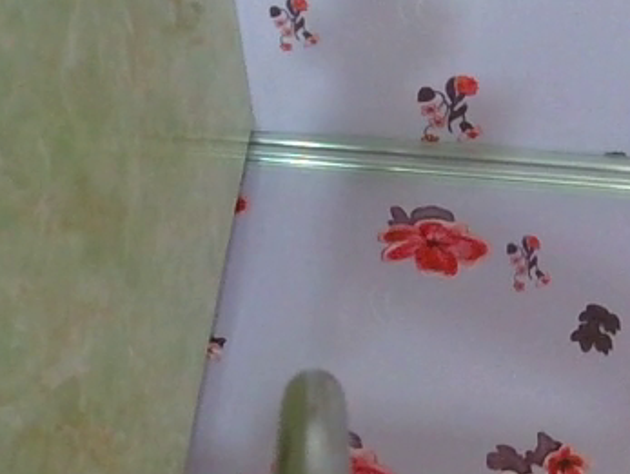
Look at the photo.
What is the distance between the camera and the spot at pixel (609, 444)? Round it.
0.69 m
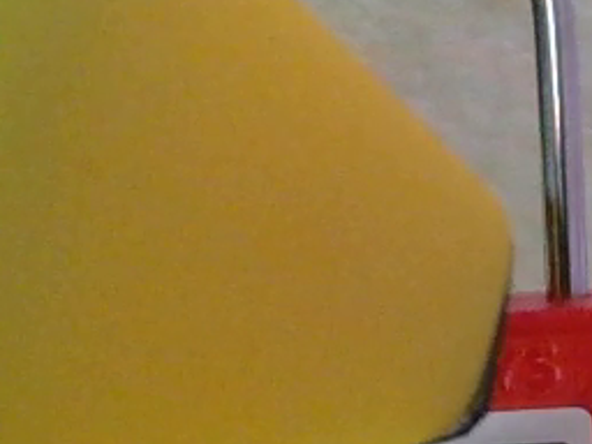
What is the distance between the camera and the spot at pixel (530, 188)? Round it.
0.35 m
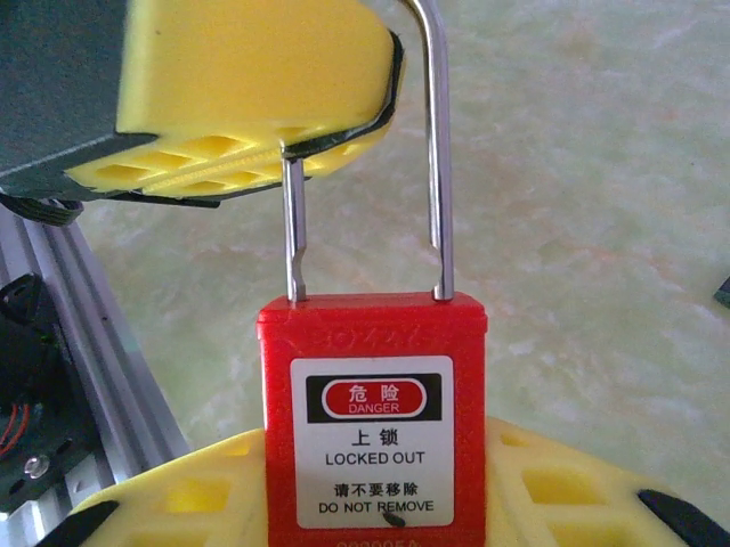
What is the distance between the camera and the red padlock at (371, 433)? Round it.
0.07 m
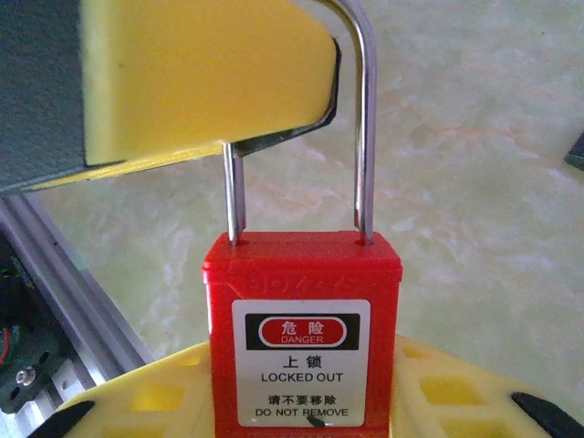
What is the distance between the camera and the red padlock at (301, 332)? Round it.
0.07 m
